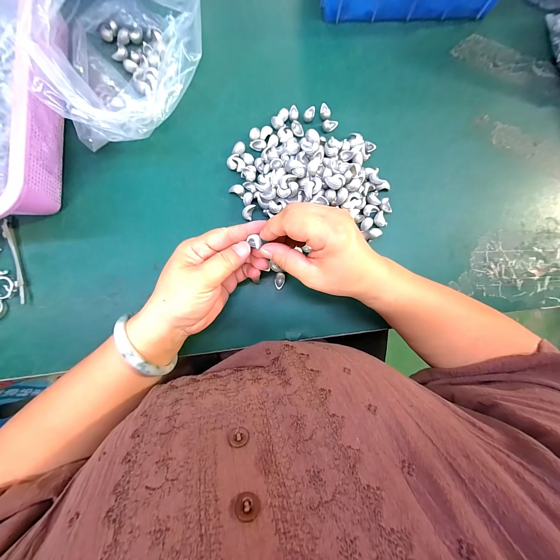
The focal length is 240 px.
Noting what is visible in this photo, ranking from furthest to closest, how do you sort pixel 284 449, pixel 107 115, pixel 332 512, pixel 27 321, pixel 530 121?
pixel 530 121 > pixel 27 321 > pixel 107 115 > pixel 284 449 > pixel 332 512

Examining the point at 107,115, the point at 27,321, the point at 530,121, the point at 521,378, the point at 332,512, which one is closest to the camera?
the point at 332,512

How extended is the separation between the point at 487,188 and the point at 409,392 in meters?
0.295

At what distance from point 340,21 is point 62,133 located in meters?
0.377

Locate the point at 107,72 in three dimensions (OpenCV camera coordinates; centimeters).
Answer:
(-21.1, -25.3, 29.3)

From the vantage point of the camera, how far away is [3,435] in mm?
195

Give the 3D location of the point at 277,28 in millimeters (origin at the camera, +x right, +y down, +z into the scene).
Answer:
(-3, -331, 317)

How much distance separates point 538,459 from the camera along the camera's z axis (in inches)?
5.47

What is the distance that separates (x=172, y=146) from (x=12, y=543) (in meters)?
0.361

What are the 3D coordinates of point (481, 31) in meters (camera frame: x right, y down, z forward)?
(0.266, -0.329, 0.317)

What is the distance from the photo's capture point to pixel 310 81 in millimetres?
312

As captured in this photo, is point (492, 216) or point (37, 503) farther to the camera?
point (492, 216)

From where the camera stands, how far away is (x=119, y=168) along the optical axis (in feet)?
0.973

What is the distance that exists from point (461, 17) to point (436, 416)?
47.9cm

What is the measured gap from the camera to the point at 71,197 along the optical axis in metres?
0.292

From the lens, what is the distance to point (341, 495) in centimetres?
13.2

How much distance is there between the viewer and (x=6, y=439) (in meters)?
0.193

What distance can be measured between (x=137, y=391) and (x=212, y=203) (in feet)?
0.711

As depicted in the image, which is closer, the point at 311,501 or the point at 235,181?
the point at 311,501

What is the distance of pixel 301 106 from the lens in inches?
12.09

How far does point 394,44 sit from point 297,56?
12.8cm

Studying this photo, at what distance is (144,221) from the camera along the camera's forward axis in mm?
293
